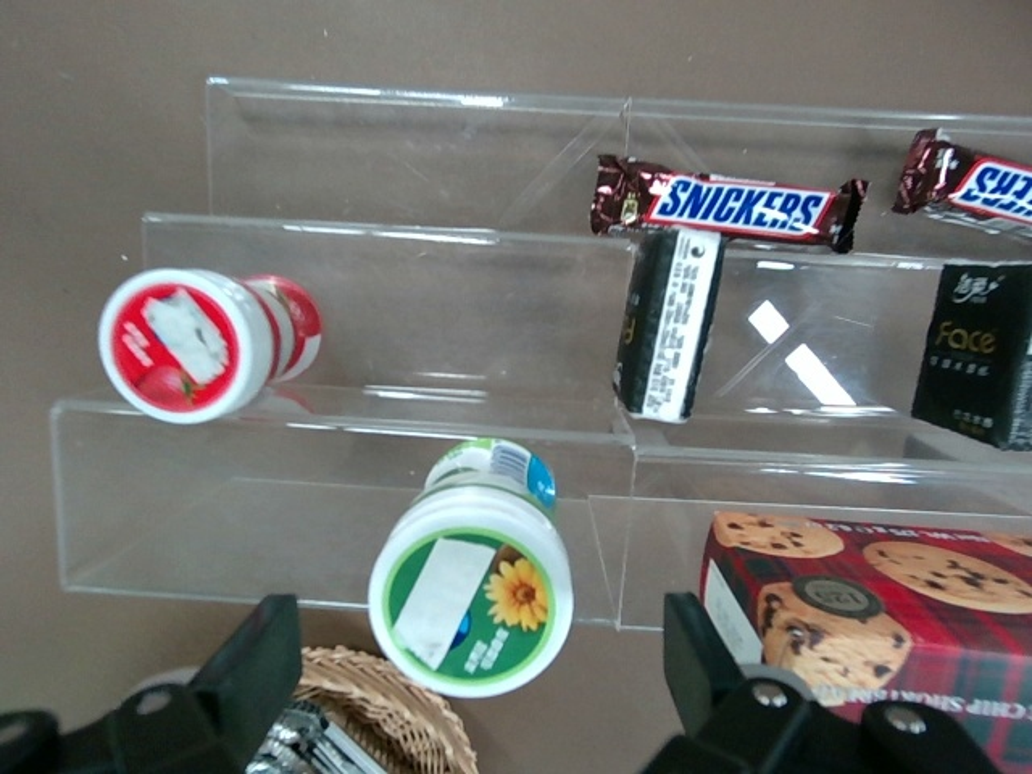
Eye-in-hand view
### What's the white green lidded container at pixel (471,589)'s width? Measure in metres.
0.053 m.

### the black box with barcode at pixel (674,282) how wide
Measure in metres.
0.034 m.

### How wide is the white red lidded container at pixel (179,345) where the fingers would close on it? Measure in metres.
0.053 m.

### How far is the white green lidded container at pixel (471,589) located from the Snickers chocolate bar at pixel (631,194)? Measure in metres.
0.239 m.

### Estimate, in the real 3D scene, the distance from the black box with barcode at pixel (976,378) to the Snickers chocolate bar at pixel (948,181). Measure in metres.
0.126 m.

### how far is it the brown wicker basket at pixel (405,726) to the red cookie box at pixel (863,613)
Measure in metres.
0.337 m.

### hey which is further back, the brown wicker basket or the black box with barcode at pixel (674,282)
The brown wicker basket.

